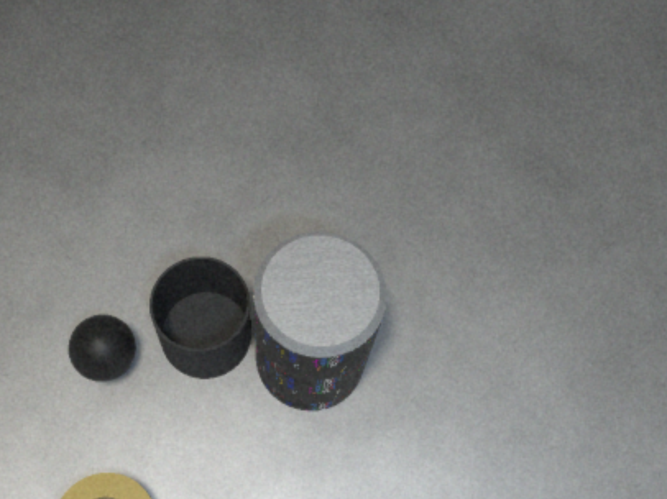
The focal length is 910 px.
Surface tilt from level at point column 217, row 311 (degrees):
0 deg
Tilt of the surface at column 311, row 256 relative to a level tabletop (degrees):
0 deg
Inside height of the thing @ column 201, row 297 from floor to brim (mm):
54 millimetres
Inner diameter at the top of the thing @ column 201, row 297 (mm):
53 millimetres
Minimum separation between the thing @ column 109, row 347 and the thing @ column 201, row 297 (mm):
14 millimetres
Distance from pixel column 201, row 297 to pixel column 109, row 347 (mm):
73 millimetres
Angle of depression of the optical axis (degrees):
67 deg
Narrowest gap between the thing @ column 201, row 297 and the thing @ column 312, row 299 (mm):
5 millimetres
